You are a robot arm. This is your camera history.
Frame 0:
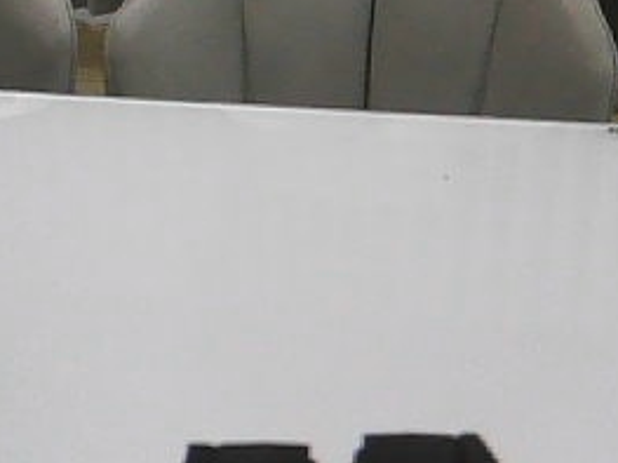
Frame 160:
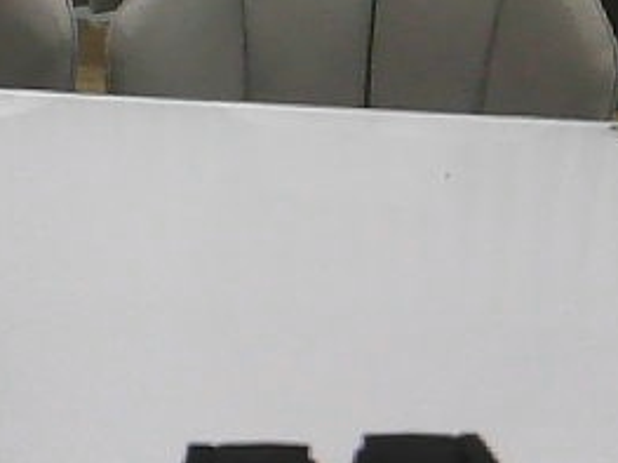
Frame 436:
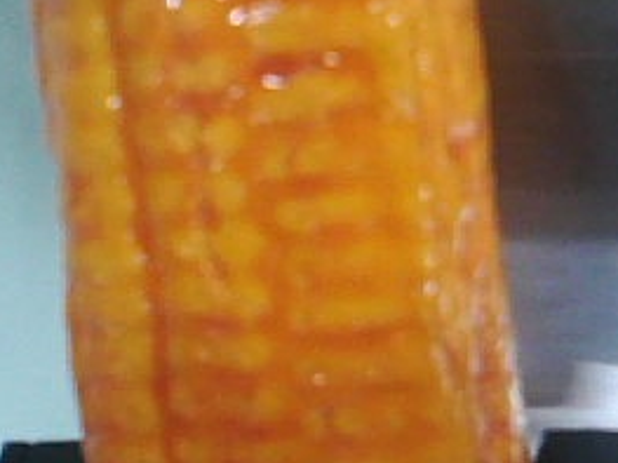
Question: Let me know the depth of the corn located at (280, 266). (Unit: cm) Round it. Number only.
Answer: 9

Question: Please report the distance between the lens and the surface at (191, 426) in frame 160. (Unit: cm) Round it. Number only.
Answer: 48

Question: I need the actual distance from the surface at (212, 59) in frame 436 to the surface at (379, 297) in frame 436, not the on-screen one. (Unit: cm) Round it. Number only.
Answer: 2

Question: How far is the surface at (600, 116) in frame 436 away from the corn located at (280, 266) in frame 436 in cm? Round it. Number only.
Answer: 9

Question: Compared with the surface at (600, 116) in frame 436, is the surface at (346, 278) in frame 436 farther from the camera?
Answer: Nope.

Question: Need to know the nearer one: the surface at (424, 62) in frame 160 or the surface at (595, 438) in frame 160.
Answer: surface at (595, 438) in frame 160

